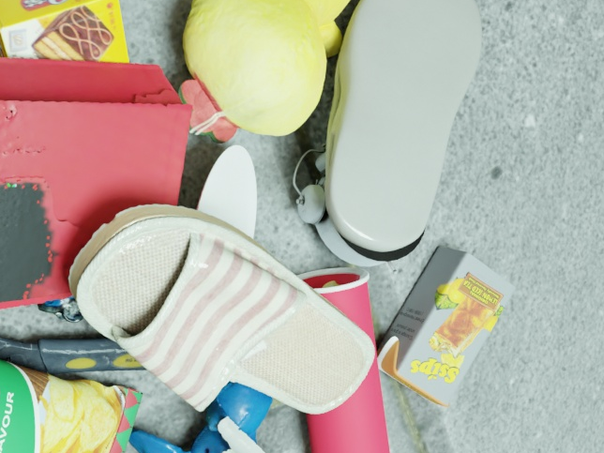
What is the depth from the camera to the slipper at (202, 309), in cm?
58.8
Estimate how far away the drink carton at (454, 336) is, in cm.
76.2
